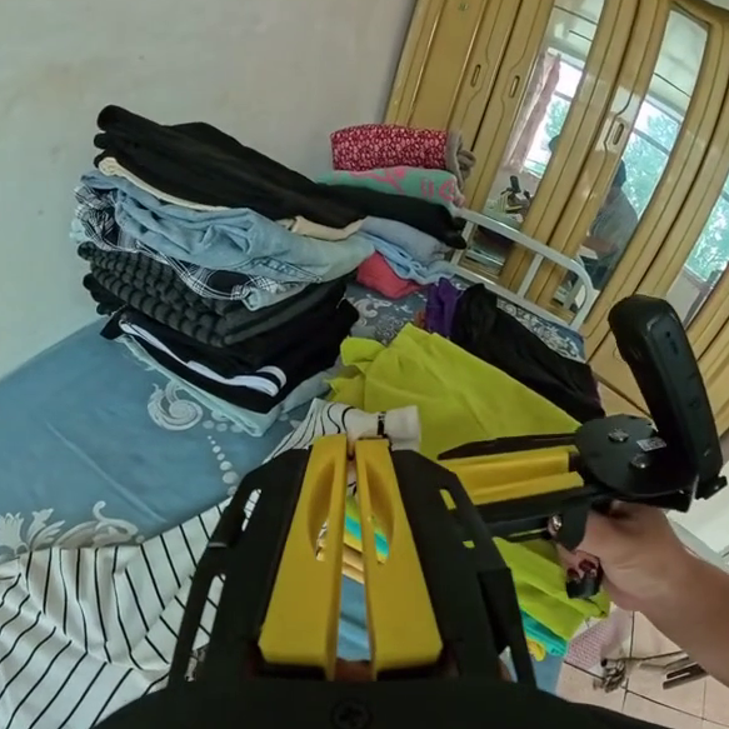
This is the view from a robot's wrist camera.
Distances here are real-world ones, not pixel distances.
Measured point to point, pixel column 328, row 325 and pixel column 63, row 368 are 61.7cm apart.
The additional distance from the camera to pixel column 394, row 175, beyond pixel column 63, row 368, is 43.4cm.
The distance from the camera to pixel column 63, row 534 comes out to 37.2cm.
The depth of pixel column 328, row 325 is 77.4cm.
